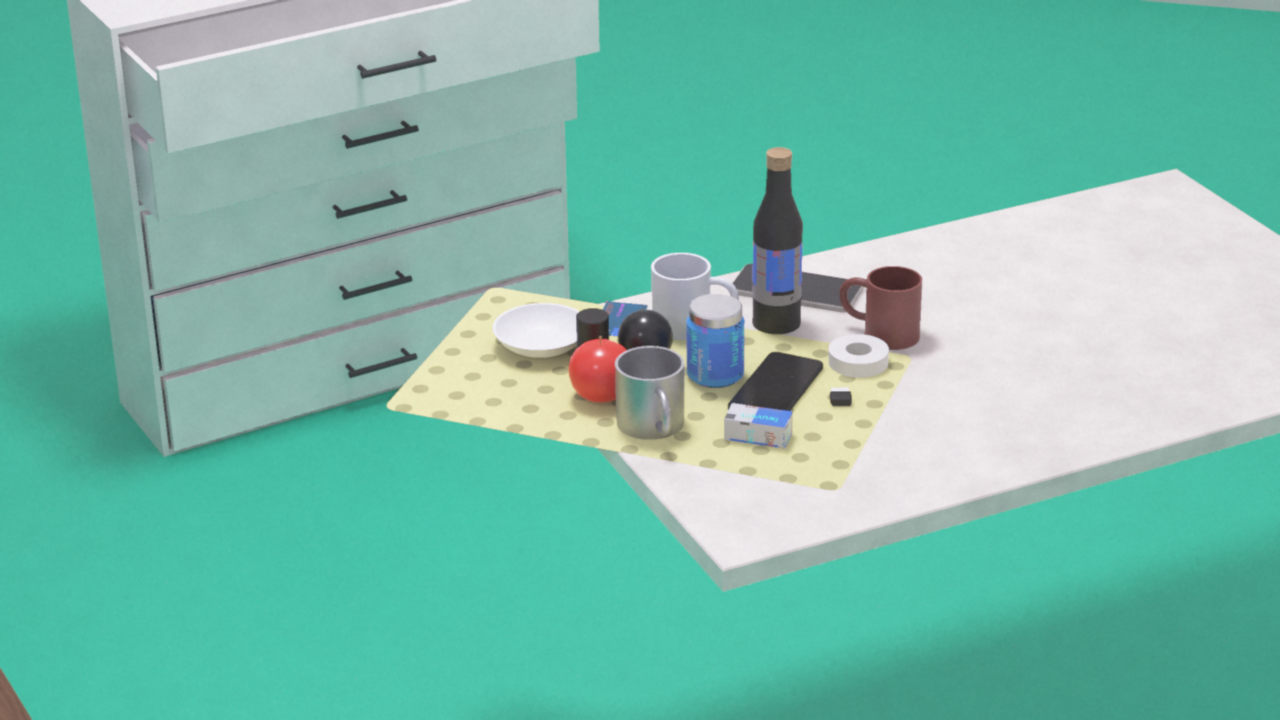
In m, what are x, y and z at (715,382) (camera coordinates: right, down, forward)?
(0.089, 0.026, 2.980)

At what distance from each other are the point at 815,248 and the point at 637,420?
178.0 cm

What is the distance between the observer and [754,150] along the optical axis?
16.341 feet

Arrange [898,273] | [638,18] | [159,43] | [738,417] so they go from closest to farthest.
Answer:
[738,417] < [898,273] < [159,43] < [638,18]

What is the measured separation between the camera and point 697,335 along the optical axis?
295.8 centimetres

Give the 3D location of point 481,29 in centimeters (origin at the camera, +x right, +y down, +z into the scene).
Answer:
(-23.8, -49.6, 379.7)

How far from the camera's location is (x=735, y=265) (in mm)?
4557

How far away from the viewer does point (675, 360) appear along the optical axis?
2910mm

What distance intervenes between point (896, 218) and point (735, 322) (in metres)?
1.810

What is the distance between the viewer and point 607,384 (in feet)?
9.599

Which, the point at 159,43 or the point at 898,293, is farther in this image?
the point at 159,43

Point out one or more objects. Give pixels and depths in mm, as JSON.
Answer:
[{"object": "mug", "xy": [889, 305], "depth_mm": 3036}, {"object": "plug", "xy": [840, 397], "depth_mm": 2948}]

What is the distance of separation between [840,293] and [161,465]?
136.5 cm

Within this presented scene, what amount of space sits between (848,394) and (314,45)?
1123 mm

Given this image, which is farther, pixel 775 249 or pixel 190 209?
pixel 190 209

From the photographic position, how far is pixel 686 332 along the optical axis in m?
3.088

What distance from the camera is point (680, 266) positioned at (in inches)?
122.83

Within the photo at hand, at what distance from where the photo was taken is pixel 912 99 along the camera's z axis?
5.185 meters
